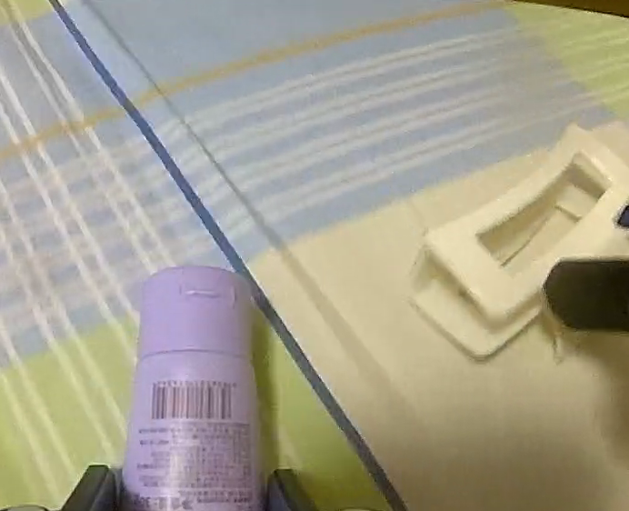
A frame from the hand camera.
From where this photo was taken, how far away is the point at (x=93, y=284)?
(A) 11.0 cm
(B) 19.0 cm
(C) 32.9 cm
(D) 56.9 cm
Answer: B
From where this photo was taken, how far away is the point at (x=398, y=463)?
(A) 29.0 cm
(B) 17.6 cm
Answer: B
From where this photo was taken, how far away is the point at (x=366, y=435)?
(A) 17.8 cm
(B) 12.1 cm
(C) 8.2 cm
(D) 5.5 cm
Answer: A
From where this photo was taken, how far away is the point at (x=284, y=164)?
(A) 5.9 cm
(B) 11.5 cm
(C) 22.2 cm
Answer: C
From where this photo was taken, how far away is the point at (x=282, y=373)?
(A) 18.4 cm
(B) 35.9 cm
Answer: A
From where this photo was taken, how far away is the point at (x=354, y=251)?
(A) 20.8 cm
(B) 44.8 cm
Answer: A
